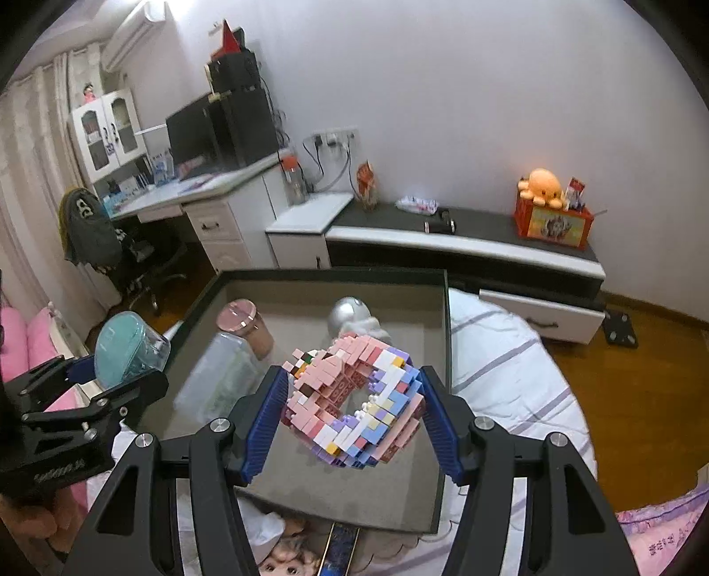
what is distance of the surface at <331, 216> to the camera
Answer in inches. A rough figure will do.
The surface at <331, 216> sits about 46 in away.

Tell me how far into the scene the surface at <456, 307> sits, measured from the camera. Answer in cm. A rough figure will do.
The camera is 30 cm from the surface at <456, 307>.

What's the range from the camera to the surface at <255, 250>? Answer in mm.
Approximately 1160 mm.

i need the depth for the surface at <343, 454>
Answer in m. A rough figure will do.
The surface at <343, 454> sits about 0.09 m away.

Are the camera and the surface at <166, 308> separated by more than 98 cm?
Yes.

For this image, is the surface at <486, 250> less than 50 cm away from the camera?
No.

